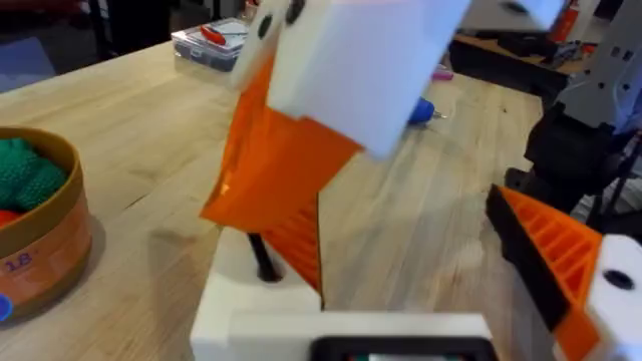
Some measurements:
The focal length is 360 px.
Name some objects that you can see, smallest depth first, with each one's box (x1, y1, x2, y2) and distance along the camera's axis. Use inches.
- brown round container: [0, 127, 90, 322]; 10.1 in
- green knitted ball: [0, 138, 67, 212]; 10.9 in
- blue screwdriver: [407, 97, 445, 126]; 23.8 in
- clear plastic box: [172, 18, 249, 72]; 27.3 in
- pink marker: [432, 64, 453, 81]; 32.9 in

